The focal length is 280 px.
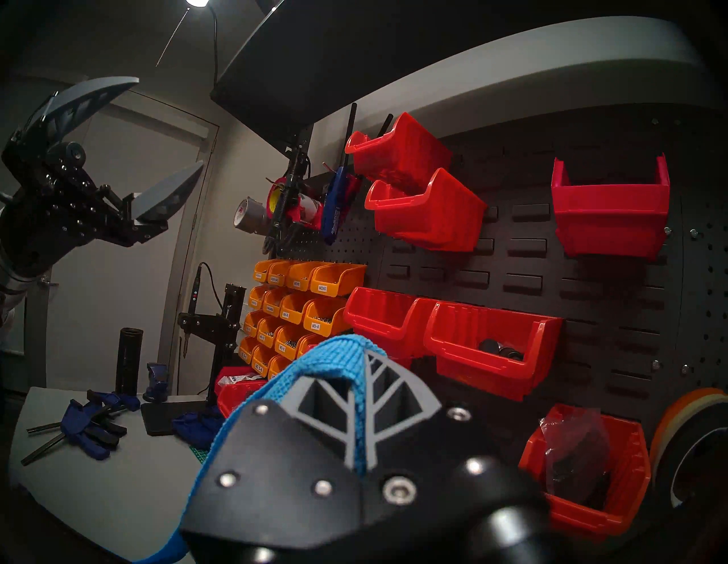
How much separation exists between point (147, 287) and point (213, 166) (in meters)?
1.07

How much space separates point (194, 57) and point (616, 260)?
284.2 centimetres

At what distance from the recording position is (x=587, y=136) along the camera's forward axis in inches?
12.56

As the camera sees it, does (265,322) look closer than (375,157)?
No

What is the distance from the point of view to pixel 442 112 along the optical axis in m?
0.64

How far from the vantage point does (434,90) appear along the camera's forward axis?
26.52 inches

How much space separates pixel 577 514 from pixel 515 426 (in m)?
0.19

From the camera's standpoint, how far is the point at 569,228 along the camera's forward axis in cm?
23.8

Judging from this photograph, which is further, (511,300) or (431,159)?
(431,159)

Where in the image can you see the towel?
(323, 358)

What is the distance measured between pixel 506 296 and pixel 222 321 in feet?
2.10

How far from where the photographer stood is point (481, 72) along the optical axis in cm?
57.9

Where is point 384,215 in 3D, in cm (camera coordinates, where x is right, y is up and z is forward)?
(3.2, 8.3, 35.2)

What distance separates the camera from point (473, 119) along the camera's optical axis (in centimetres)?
57.9

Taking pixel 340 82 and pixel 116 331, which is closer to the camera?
pixel 340 82

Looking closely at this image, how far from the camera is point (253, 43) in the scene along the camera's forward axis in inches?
20.08

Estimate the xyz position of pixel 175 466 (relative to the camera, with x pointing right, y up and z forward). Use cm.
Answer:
(-36.6, -37.1, 46.9)

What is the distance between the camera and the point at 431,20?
16.25 inches
